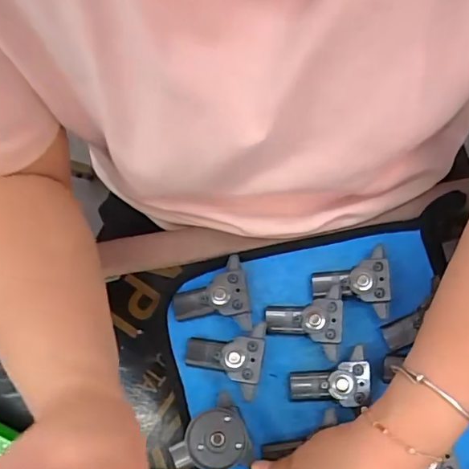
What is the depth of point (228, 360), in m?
0.362
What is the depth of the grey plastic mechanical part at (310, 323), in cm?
38.0
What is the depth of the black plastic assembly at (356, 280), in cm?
38.6
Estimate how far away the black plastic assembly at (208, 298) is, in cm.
38.3
